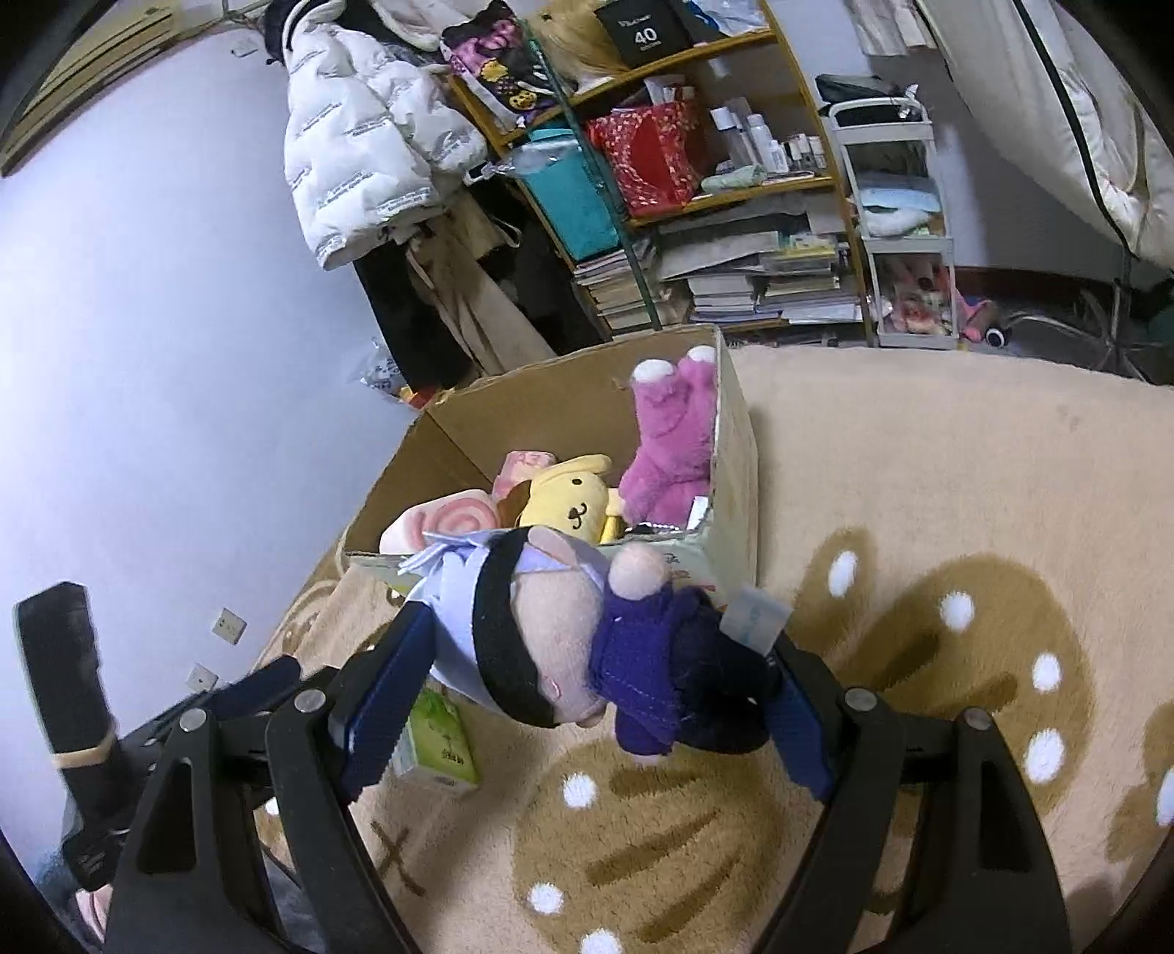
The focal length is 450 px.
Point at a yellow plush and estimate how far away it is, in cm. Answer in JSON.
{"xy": [569, 494], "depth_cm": 29.8}
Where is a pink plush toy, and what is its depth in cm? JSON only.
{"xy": [666, 475], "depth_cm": 25.0}
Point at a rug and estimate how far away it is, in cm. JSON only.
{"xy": [968, 521], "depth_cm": 19.6}
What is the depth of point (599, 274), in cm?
100.6
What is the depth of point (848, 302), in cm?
83.2
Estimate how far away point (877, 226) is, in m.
0.62
